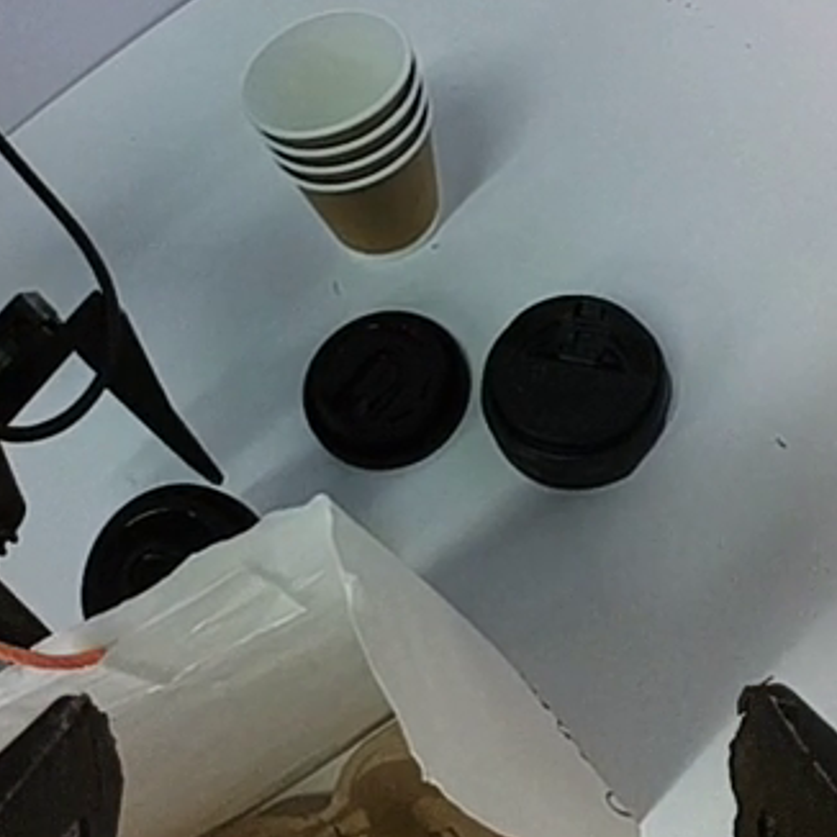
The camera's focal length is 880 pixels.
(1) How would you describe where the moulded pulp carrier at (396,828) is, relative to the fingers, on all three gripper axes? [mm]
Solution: Left 11 mm, then down 260 mm, then forward 137 mm.
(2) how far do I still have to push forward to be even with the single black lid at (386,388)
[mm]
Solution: 325 mm.
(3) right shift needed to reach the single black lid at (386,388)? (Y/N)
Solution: N.
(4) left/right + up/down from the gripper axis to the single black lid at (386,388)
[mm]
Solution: Left 17 mm, then down 153 mm.
